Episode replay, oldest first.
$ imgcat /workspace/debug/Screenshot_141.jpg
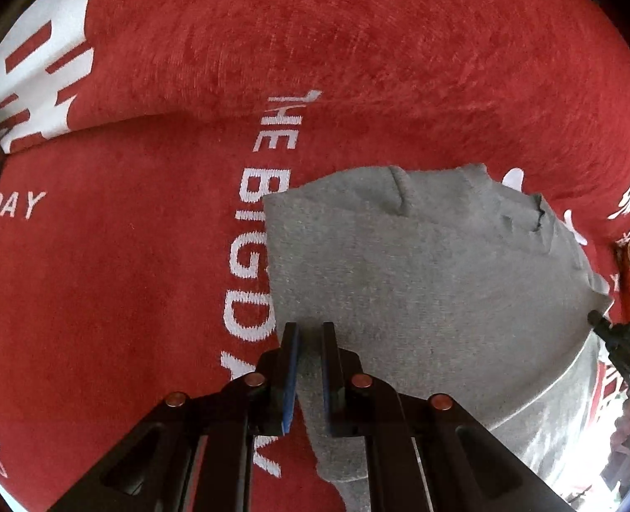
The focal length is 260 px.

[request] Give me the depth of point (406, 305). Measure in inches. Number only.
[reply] 5.7
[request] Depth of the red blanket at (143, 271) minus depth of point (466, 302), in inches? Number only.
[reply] -1.0
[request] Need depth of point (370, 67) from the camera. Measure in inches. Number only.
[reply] 4.9
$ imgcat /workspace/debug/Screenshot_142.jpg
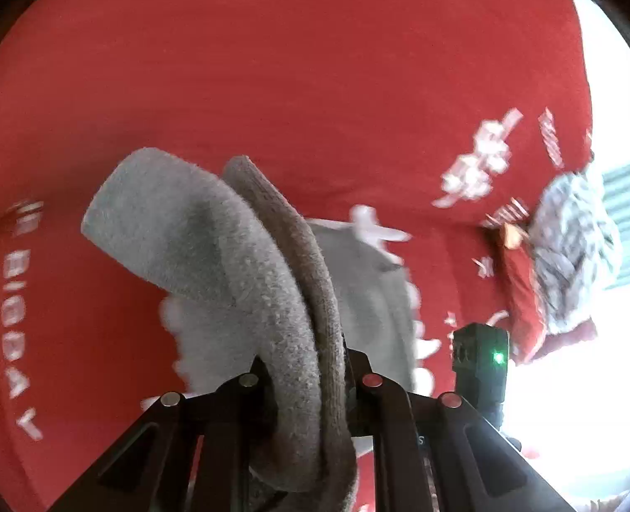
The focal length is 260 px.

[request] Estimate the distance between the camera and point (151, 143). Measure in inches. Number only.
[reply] 6.3
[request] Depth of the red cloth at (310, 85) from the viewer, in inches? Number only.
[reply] 6.1
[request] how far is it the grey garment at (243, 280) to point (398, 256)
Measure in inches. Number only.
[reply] 13.2
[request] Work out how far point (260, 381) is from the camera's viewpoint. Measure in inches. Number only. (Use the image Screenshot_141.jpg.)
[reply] 3.1
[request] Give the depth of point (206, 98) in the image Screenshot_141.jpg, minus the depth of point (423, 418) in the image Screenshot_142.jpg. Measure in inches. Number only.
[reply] 2.9
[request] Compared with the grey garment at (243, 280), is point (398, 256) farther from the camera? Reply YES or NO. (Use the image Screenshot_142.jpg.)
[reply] YES
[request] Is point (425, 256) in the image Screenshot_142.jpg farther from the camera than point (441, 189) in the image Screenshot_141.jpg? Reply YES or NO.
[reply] YES
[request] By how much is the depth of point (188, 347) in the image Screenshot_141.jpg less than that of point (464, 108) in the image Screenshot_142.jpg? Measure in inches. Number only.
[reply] 3.3
